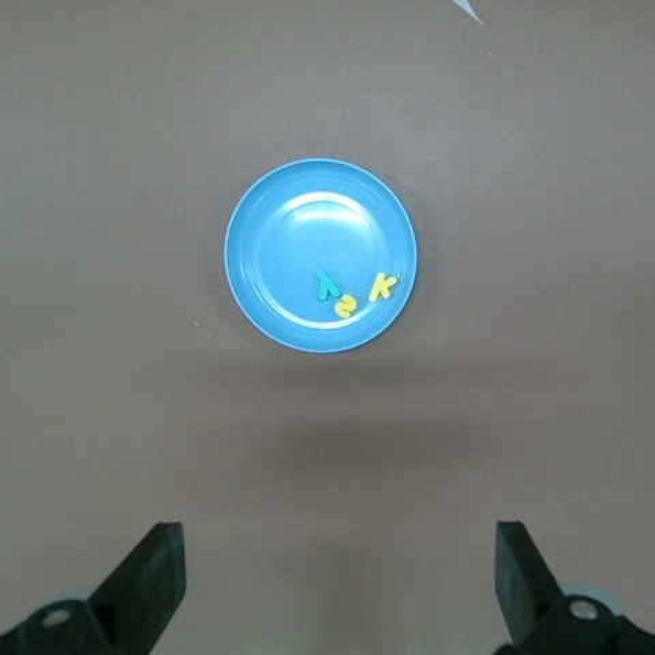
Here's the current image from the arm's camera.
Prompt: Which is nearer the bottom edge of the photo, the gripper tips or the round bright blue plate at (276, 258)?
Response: the gripper tips

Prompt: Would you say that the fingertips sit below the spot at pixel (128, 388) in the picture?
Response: yes

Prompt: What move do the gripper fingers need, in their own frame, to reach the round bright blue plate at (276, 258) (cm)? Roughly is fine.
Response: left 10, up 11 and forward 41

